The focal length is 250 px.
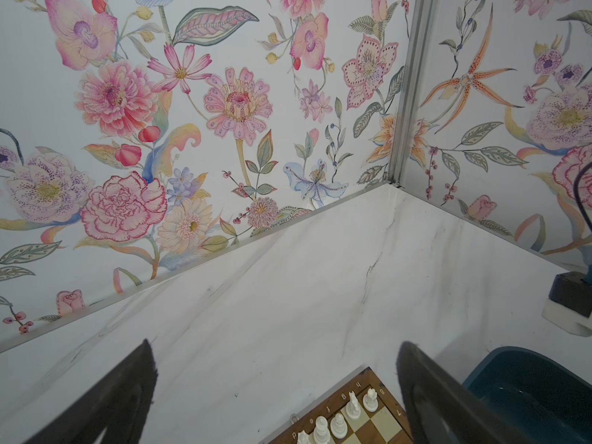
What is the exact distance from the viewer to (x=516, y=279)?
1.623 ft

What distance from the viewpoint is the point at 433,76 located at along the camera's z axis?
65.6 centimetres

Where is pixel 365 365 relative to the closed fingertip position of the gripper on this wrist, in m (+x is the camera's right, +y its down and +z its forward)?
(0.109, 0.150, 0.290)

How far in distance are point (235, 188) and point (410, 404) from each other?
55.1cm

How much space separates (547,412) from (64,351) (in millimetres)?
718

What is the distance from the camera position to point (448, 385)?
0.248 feet

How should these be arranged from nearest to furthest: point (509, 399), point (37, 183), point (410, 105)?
1. point (509, 399)
2. point (37, 183)
3. point (410, 105)

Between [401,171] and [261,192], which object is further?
[401,171]

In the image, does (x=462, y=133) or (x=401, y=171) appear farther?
(x=401, y=171)

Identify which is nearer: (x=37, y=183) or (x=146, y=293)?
(x=37, y=183)

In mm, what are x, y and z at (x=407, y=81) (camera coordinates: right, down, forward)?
(301, -359, 699)

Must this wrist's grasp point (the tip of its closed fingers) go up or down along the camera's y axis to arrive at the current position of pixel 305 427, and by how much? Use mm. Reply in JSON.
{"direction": "down", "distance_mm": 187}

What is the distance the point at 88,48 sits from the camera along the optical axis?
0.350 meters

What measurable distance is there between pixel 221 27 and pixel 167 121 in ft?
0.613

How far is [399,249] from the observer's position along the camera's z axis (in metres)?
0.568

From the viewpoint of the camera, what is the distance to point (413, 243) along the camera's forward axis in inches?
22.94

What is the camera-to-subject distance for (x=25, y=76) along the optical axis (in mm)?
325

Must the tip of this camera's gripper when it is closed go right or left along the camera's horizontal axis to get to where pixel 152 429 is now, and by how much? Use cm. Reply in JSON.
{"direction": "left", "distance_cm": 18.6}

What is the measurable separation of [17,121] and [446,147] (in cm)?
89.5

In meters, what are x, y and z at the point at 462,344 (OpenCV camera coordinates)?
(0.251, 0.174, 0.405)

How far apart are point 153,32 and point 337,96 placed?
41.8 centimetres

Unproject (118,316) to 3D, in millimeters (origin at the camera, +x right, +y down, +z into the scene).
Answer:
(-347, 172, 464)

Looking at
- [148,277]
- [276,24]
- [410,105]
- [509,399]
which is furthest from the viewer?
[410,105]

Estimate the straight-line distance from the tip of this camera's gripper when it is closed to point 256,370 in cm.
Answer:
33.4

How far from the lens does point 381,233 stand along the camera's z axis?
616mm

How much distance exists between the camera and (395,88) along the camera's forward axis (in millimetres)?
708

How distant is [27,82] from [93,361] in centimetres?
41.9
